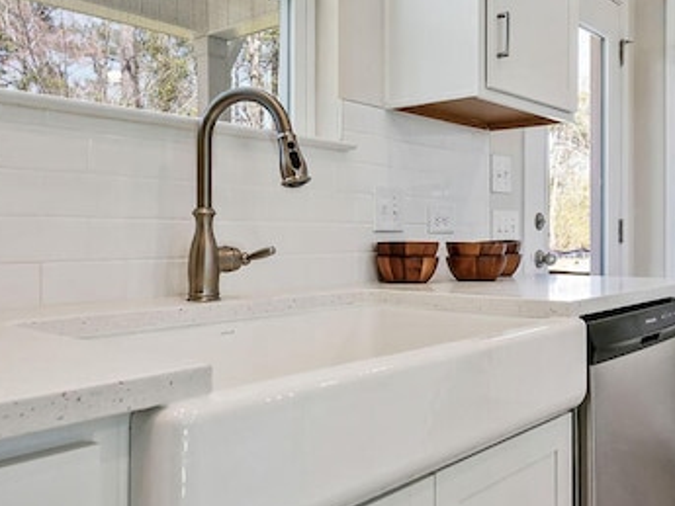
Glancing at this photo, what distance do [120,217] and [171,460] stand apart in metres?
0.84

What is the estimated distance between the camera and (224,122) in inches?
61.2

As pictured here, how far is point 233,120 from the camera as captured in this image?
165 cm

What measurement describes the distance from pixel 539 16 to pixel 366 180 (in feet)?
2.27

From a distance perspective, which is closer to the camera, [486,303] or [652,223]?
[486,303]

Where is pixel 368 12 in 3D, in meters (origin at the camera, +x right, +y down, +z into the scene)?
(0.09, -0.66, 1.85)

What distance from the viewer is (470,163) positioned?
7.06 ft

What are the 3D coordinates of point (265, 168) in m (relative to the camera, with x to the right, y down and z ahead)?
(-0.16, -0.19, 1.58)

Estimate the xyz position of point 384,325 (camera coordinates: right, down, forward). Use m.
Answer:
(0.11, 0.16, 1.53)

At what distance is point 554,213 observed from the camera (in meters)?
2.63

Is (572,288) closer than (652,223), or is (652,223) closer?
(572,288)

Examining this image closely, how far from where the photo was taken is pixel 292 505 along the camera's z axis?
0.67m

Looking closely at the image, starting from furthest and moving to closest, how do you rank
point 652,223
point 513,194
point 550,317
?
point 652,223
point 513,194
point 550,317

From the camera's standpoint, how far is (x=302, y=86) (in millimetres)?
1782

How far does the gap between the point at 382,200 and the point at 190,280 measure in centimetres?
70

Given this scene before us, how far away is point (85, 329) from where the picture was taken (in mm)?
1103

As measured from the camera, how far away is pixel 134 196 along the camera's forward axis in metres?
1.37

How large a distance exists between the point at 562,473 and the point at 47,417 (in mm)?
950

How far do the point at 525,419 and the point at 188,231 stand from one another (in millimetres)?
783

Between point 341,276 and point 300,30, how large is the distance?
25.7 inches

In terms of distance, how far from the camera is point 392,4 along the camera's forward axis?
187 centimetres

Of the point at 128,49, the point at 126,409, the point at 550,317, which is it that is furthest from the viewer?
the point at 128,49

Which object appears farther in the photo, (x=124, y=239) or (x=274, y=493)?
(x=124, y=239)
